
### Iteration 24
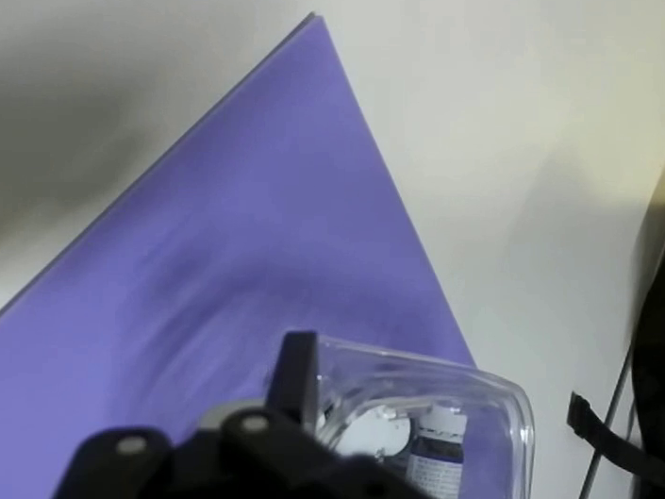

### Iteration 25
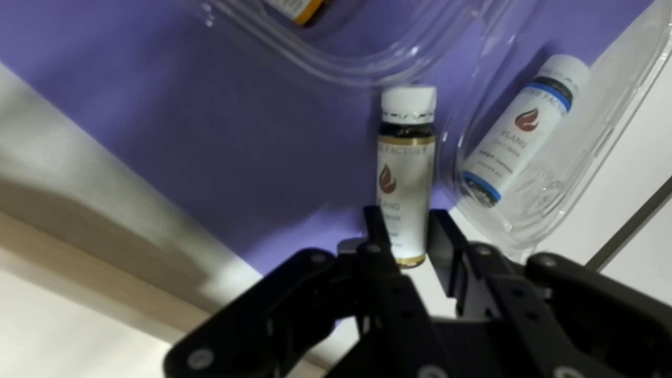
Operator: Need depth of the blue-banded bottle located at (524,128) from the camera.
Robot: 18 centimetres
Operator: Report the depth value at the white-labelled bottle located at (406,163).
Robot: 15 centimetres
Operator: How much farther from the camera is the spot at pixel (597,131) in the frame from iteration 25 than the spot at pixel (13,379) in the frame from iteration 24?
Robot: 3 centimetres
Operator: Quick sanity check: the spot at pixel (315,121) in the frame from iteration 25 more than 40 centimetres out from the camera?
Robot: No
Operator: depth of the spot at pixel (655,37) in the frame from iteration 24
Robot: 72 centimetres
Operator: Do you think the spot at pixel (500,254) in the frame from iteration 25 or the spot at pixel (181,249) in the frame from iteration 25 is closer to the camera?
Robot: The spot at pixel (500,254) in the frame from iteration 25
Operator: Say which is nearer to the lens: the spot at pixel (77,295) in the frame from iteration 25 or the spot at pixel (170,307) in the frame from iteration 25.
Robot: The spot at pixel (77,295) in the frame from iteration 25
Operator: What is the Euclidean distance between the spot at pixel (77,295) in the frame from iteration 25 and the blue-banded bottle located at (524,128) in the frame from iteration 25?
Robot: 19 centimetres
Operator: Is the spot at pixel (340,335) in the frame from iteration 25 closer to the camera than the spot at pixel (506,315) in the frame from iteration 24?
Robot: Yes
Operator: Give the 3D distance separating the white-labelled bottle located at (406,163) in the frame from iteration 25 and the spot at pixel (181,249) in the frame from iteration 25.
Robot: 10 centimetres
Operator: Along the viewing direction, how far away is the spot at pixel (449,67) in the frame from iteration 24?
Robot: 38 centimetres
